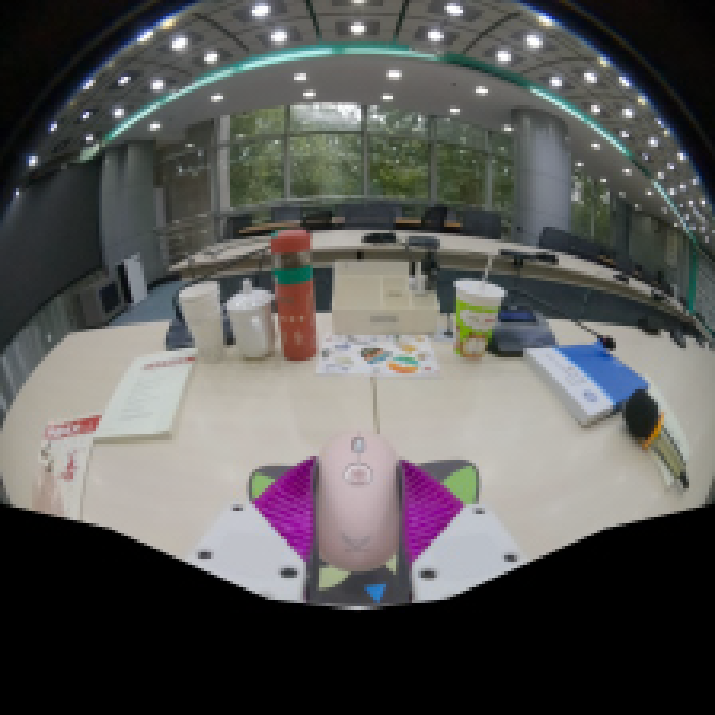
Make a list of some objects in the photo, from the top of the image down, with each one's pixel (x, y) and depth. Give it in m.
1. black microphone: [518, 256]; 1.482 m
2. red thermos bottle: [295, 295]; 0.429 m
3. beige box: [368, 298]; 0.578 m
4. white paper cup: [477, 301]; 0.419 m
5. white paper cup: [199, 304]; 0.421 m
6. white lidded mug: [250, 311]; 0.431 m
7. colorful sticker sheet: [368, 355]; 0.501 m
8. white paper booklet: [145, 400]; 0.362 m

